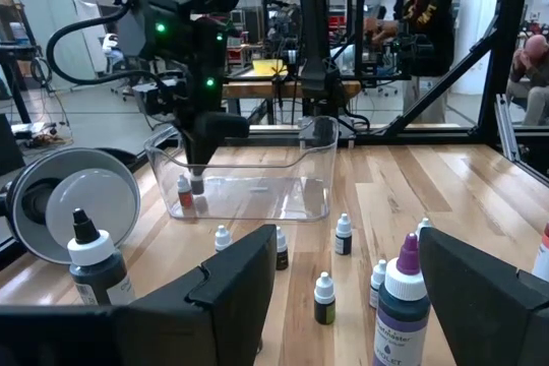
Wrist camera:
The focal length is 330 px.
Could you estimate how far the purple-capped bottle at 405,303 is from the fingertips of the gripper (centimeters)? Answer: Approximately 9.2 cm.
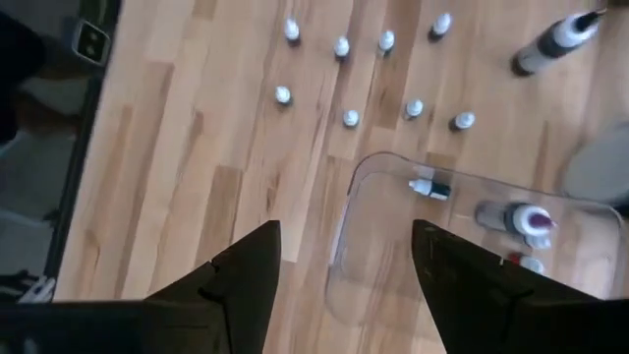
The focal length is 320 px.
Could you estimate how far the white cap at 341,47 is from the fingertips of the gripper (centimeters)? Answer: Approximately 32.7 cm.
